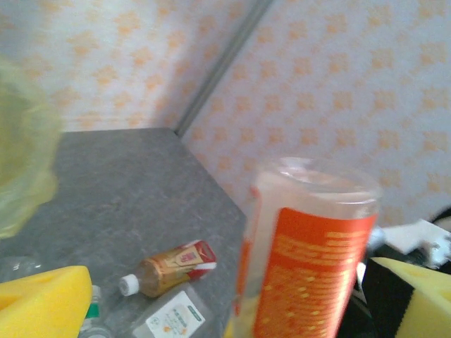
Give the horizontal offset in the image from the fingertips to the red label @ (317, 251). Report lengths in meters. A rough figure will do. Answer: I'd say 0.04 meters right.
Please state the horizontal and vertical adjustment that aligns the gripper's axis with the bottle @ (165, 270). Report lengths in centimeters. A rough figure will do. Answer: It's 10 centimeters left and 28 centimeters down in the gripper's frame.
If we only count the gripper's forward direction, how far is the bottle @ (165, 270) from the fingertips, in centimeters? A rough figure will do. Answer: The bottle @ (165, 270): 27 centimeters.
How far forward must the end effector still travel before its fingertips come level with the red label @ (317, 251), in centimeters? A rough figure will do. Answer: Still 2 centimeters.
